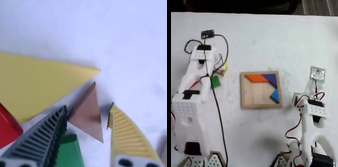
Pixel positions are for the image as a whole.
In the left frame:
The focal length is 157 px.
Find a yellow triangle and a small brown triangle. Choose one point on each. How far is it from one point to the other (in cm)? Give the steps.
Yellow triangle: at (27, 84), depth: about 10.4 cm
Small brown triangle: at (88, 116), depth: about 11.2 cm
Offset in the image plane: about 4.7 cm
Depth offset = 11.2 - 10.4 = 0.8 cm
Straight-line distance = sqrt(offset in the image plane^2 + depth offset^2) = sqrt(4.7^2 + 0.8^2) = 4.8 cm
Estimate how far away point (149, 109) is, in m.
0.121
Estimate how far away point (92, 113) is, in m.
0.112
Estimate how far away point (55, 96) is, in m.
0.107
